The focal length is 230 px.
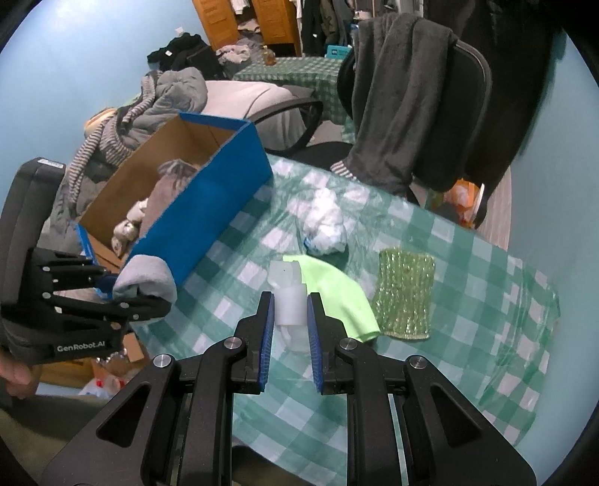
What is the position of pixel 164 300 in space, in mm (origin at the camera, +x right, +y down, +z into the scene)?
(-104, 48, 167)

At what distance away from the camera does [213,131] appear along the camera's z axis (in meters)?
0.36

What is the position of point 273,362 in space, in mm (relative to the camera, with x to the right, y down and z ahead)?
(-19, 141, 243)

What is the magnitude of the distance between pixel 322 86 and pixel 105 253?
60.60 inches

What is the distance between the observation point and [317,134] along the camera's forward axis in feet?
4.88

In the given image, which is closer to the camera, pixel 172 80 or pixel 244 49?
pixel 172 80

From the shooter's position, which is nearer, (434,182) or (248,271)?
(248,271)

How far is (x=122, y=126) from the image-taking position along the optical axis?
85.9 cm

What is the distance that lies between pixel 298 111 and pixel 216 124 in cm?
109.3

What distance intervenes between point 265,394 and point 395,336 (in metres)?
0.16

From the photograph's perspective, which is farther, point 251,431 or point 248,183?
point 248,183

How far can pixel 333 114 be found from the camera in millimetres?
1445

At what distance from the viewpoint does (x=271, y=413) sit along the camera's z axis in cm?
21.3

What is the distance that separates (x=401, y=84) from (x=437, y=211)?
314mm

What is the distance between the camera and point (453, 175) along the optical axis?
37.1 centimetres

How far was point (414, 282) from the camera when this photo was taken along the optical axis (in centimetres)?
24.1

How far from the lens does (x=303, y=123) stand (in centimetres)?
133.3

